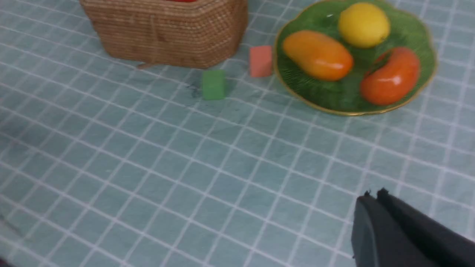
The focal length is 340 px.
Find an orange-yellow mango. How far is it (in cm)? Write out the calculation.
Position in the image: (317, 55)
Edge pixels: (285, 39), (349, 71)
Span in pixels = √((349 − 285)² + (71 − 39)²) = 72 px
Real span ≈ 11.9 cm
Distance = focal length × real span / span in pixels = 340 × 11.9 / 72 = 56.2 cm
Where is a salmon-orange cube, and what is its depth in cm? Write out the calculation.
Position in the image: (261, 61)
Edge pixels: (260, 46), (260, 76)
Span in pixels = 76 − 46 = 30 px
Real span ≈ 5.2 cm
Distance = focal length × real span / span in pixels = 340 × 5.2 / 30 = 58.9 cm
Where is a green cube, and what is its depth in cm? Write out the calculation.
Position in the image: (213, 84)
Edge pixels: (213, 70), (213, 99)
Span in pixels = 99 − 70 = 29 px
Real span ≈ 4.9 cm
Distance = focal length × real span / span in pixels = 340 × 4.9 / 29 = 57.4 cm
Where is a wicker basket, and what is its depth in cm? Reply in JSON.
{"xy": [167, 33], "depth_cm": 56.7}
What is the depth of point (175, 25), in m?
0.545
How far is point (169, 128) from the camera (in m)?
0.565
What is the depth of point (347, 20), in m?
0.561
